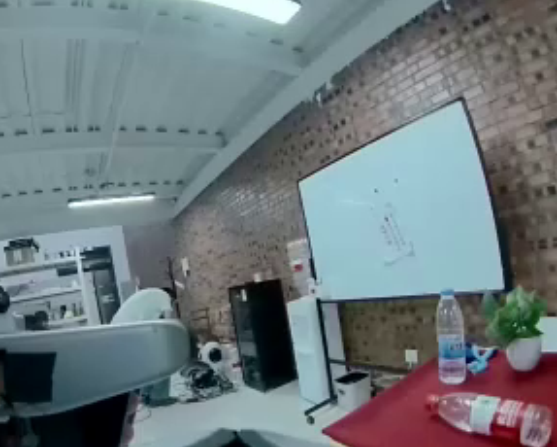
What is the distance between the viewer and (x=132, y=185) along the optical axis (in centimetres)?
432.6

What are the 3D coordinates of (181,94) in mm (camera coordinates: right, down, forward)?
(-911, -1293, 2754)

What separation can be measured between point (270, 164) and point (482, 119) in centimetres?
188.7

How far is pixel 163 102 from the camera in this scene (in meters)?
2.776

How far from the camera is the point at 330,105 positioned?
234.6 centimetres

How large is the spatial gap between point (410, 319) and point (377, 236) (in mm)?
662

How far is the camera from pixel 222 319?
325.9 centimetres

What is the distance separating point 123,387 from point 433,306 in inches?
78.80

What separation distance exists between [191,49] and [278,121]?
3.551ft

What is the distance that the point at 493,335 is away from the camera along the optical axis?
589mm

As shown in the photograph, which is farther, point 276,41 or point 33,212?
point 33,212

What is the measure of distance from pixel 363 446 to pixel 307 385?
6.615 ft

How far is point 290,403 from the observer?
224.1cm

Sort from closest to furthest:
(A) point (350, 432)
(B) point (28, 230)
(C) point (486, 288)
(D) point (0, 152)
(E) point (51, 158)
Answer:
(A) point (350, 432), (C) point (486, 288), (D) point (0, 152), (E) point (51, 158), (B) point (28, 230)

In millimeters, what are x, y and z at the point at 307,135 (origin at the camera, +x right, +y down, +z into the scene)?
(253, -758, 2552)

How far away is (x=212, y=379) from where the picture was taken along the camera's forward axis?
2794 millimetres

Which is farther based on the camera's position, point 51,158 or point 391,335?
point 51,158

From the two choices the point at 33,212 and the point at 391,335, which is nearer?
the point at 391,335

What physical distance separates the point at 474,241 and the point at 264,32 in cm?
214.2

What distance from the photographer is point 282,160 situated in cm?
282.0

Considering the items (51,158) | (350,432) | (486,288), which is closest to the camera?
(350,432)

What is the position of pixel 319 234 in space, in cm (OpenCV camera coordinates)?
(28.7, 7.1, 207.7)

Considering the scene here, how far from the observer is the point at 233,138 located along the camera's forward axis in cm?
346.4
